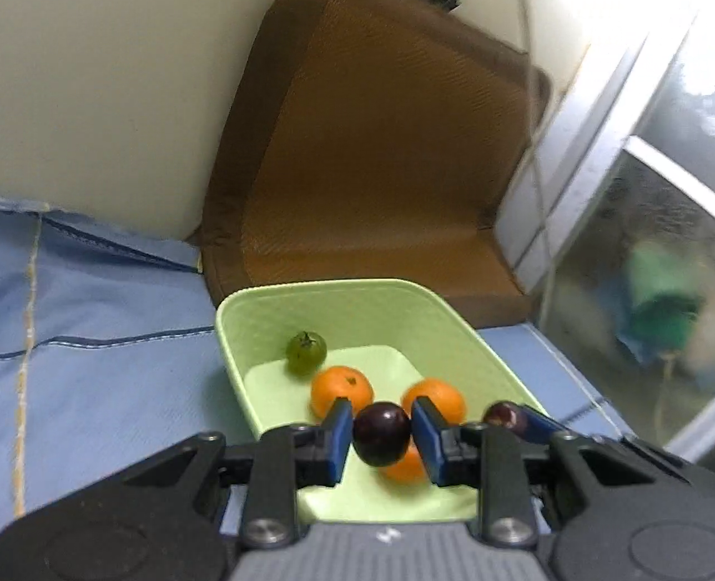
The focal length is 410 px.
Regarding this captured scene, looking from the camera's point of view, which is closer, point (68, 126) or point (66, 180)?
point (68, 126)

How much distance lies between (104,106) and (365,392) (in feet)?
0.932

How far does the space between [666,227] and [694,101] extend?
0.591 feet

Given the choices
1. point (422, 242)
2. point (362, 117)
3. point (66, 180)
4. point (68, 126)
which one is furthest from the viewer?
point (422, 242)

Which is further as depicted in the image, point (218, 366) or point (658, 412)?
point (658, 412)

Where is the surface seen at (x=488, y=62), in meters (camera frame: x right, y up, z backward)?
(0.127, 0.231, -0.355)

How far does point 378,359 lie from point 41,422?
242 millimetres

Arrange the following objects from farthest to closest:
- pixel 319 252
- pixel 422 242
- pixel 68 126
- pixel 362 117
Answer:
1. pixel 422 242
2. pixel 319 252
3. pixel 362 117
4. pixel 68 126

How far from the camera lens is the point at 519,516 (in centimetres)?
6.0

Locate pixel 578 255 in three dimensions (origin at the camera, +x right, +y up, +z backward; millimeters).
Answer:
(316, 54, -535)

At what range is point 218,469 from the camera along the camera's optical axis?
3.40 inches

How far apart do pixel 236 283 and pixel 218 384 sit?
110 mm

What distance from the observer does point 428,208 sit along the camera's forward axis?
1.529 feet

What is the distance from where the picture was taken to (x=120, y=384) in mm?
219

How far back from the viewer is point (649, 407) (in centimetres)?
44.6

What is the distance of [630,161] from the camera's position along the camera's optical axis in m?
0.448

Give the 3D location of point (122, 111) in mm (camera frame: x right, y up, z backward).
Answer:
(-183, 139, -260)

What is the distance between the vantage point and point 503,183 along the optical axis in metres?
0.511

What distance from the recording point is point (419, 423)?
0.435ft

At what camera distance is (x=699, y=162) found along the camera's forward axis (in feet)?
1.205

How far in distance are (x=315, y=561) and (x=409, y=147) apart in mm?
389

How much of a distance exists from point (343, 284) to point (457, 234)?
266 mm

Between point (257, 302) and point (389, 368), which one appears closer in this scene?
point (257, 302)
